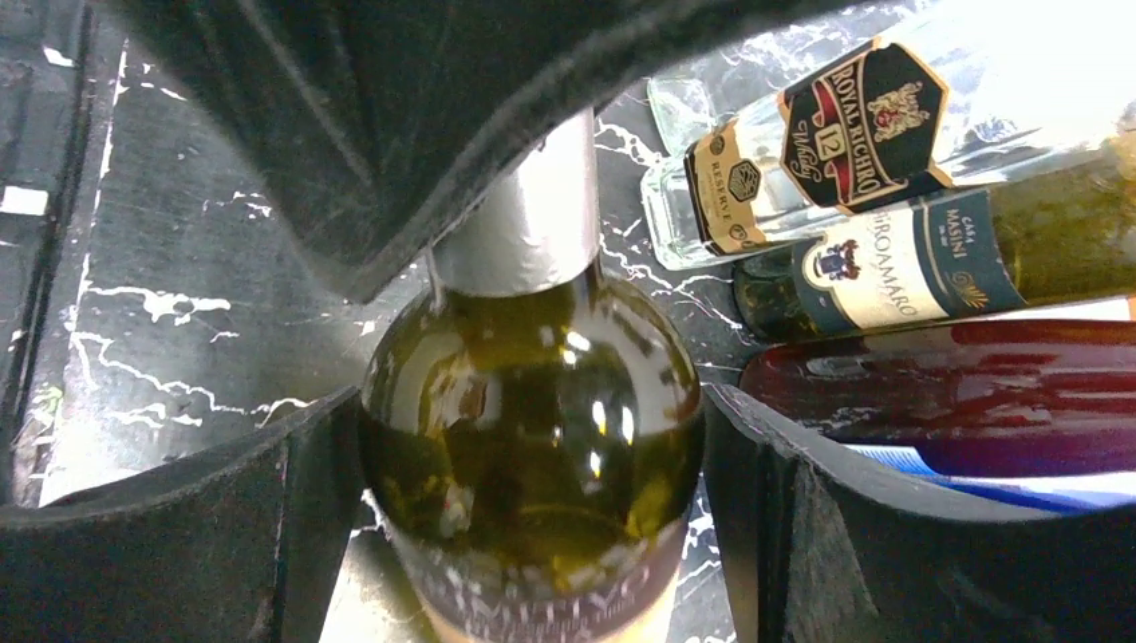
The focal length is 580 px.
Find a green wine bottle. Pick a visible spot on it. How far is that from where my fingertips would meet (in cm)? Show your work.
Where the fingertips would meet: at (538, 396), depth ≈ 14.9 cm
Green wine bottle: at (531, 436), depth ≈ 9.7 cm
Forward = object depth − fingertip depth = 9.7 − 14.9 = -5.2 cm
Right of the fingertips ≈ 0.2 cm
Down from the fingertips ≈ 0.0 cm
Distance = √(forward² + right² + down²) = √((-5.2)² + 0.2² + 0.0²) = 5.2 cm
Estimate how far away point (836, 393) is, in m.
0.308
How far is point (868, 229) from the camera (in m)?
0.292
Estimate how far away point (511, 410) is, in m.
0.096
